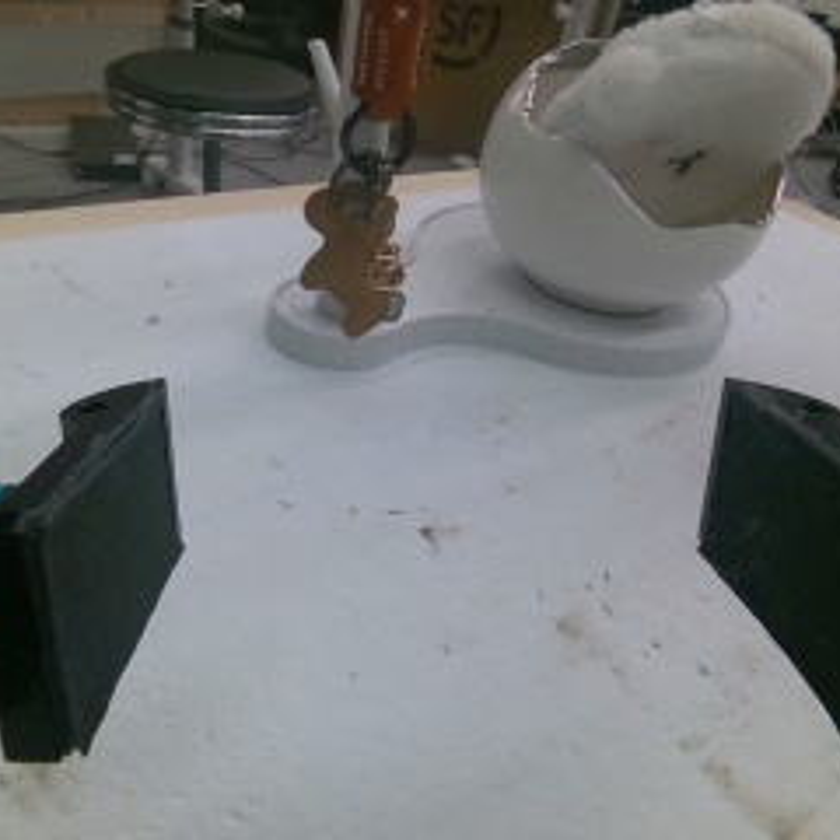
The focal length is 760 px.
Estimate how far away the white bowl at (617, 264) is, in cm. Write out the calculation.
Actual size: about 12.7 cm
Edge pixels: (494, 112), (731, 274)
Apparent size = sqrt((731 - 494)^2 + (274 - 112)^2) = 287 px
Depth = focal length * actual size / apparent size = 760 * 12.7 / 287 = 33.6 cm
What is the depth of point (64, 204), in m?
1.92
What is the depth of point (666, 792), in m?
0.18
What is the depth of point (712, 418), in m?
0.33
